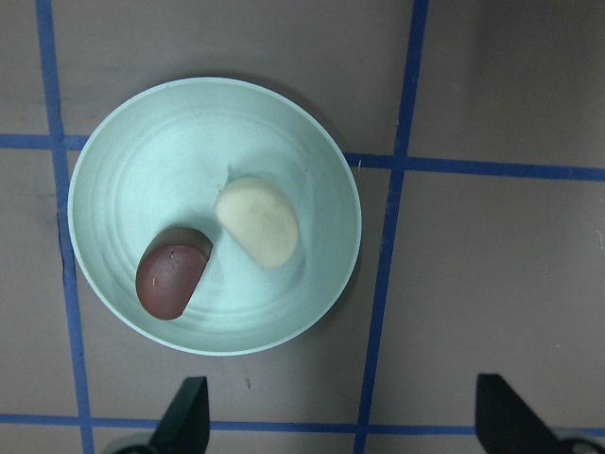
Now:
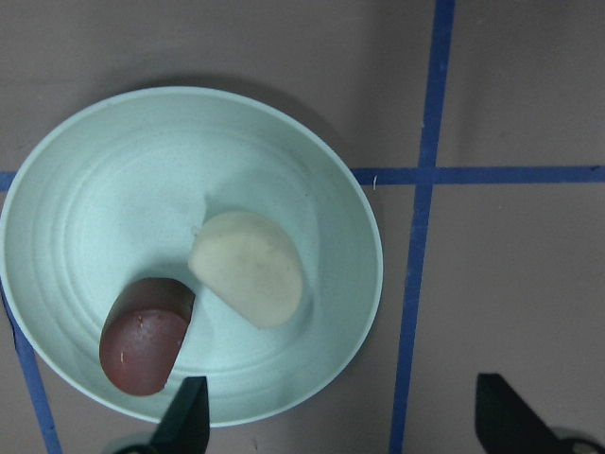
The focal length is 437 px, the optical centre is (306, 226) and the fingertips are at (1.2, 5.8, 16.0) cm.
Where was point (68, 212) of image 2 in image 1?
[122, 169]
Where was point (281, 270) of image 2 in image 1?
[283, 220]
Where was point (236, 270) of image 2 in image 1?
[249, 217]
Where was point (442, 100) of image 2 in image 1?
[413, 105]
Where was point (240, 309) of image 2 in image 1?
[249, 250]
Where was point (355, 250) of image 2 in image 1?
[341, 216]
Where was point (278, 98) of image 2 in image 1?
[292, 93]
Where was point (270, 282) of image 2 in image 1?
[274, 229]
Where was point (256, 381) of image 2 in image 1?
[254, 323]
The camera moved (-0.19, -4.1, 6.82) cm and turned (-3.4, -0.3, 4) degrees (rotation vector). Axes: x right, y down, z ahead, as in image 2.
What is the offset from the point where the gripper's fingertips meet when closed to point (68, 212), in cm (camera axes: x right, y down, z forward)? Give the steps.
In image 1: (122, 169)
Lens distortion: small
With the camera's turn undone = (122, 169) rotated by (3.4, 0.3, -4) degrees = (119, 156)
Disparity in y = 156 − 212 = -56 px
Pixels from centre = 156 − 226 = -70 px
Depth = (focal length × move down − pixels from centre × move ahead) / disparity = (437 × (-4.1) − (-70) × 6.82) / (-56) = (-1791.7 − (-477.4)) / (-56) = -1314.3 / (-56) = 23.5 cm
Right of the camera = (x − centre x) × depth / focal length = (68 − 306) × 23.5 / 437 = -12.8 cm
Down from the camera = (y − centre y) × depth / focal length = (212 − 226) × 23.5 / 437 = -0.8 cm
From the fingertips = (right, down, depth) − fingertips = (-12.8, -0.8, 23.5) − (1.2, 5.8, 16.0) = (-14.0, -6.6, 7.5) cm
Between the fingers? no
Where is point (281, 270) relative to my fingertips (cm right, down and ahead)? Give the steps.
In image 1: (283, 220)
Lens distortion: small
With the camera's turn undone = (283, 220) rotated by (3.4, 0.3, -4) degrees = (284, 196)
Disparity in y = 196 − 270 = -74 px
Pixels from centre = 196 − 226 = -30 px
Depth = (focal length × move down − pixels from centre × move ahead) / disparity = (437 × (-4.1) − (-30) × 6.82) / (-74) = (-1791.7 − (-204.6)) / (-74) = -1587.1 / (-74) = 21.4 cm
Right of the camera = (x − centre x) × depth / focal length = (281 − 306) × 21.4 / 437 = -1.2 cm
Down from the camera = (y − centre y) × depth / focal length = (270 − 226) × 21.4 / 437 = 2.2 cm
From the fingertips = (right, down, depth) − fingertips = (-1.2, 2.2, 21.4) − (1.2, 5.8, 16.0) = (-2.4, -3.6, 5.4) cm
Between the fingers? no
